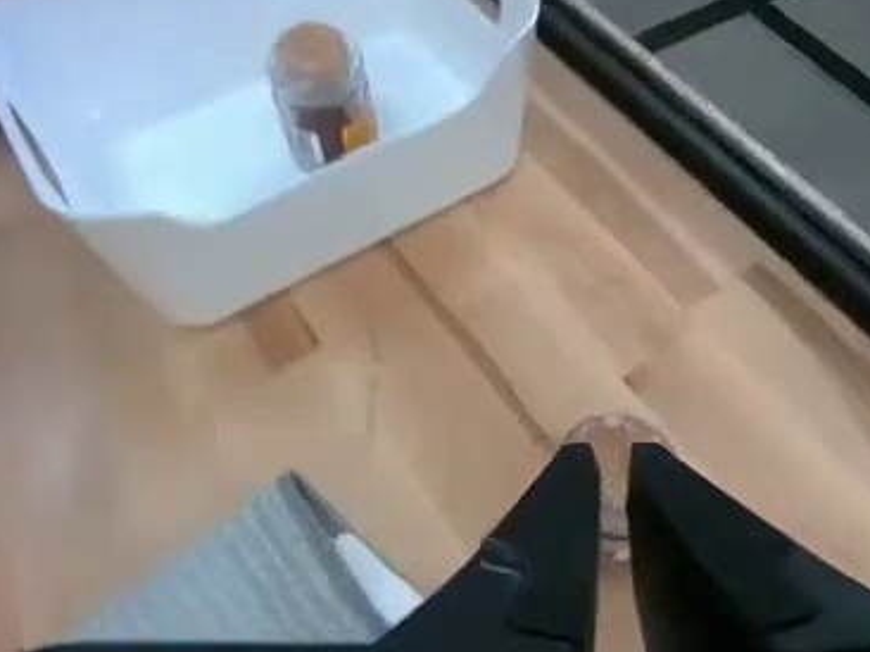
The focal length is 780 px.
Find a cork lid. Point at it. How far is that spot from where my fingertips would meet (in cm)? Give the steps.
Where the fingertips would meet: pixel (628, 483), depth: about 10.9 cm
Cork lid: pixel (314, 58), depth: about 31.5 cm
Forward = object depth - fingertip depth = 31.5 - 10.9 = 20.6 cm
Right of the fingertips: about -10.8 cm
Down from the fingertips: about -13.7 cm
Distance = sqrt(forward^2 + right^2 + down^2) = sqrt(20.6^2 + (-10.8)^2 + (-13.7)^2) = 27.0 cm
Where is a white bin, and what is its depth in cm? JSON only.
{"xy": [120, 48], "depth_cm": 33.4}
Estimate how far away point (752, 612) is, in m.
0.063
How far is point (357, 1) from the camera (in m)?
0.395
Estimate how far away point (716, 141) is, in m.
0.365
